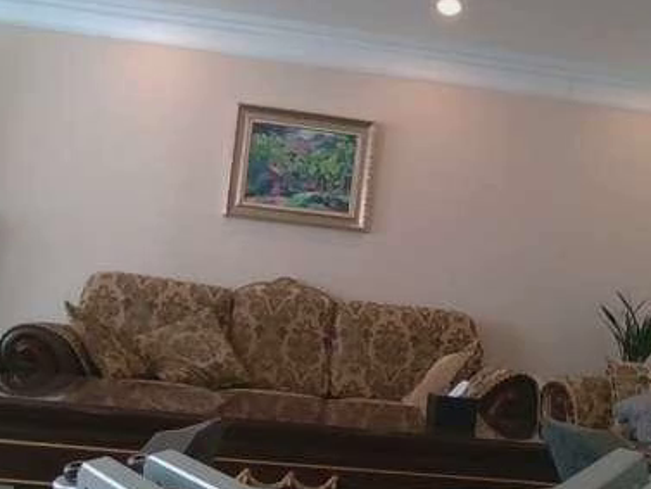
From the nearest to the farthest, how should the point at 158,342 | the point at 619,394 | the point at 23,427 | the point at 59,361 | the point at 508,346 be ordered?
the point at 23,427
the point at 619,394
the point at 59,361
the point at 158,342
the point at 508,346

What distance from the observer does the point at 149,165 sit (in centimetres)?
377.6

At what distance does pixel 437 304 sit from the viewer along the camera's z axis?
376.7 centimetres

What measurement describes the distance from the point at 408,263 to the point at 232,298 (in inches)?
39.81

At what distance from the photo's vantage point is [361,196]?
12.542 feet

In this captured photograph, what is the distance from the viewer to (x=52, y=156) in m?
3.743

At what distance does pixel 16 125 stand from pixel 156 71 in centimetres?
80.6

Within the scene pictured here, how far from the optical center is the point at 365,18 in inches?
148.61

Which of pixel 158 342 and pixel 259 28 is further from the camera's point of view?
pixel 259 28

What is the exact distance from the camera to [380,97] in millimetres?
3927

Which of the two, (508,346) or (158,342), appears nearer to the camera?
(158,342)

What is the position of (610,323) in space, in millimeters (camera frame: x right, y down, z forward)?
(1642, 458, 3808)

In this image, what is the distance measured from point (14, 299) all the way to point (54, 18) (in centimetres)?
157.0

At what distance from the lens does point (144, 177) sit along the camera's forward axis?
376.5cm

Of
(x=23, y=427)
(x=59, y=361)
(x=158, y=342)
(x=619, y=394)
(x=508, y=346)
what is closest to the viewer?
(x=23, y=427)

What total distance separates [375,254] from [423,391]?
944 mm

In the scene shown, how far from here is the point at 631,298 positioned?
3.845 metres

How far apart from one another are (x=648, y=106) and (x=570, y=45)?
2.205 feet

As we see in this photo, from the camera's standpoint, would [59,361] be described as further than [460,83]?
No

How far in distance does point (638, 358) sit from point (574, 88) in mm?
1627

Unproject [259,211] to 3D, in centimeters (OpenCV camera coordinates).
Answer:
(-36.1, -17.8, 377.6)

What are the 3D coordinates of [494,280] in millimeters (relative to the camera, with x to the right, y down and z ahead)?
(963, 208, 3809)

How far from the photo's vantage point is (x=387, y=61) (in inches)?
155.68
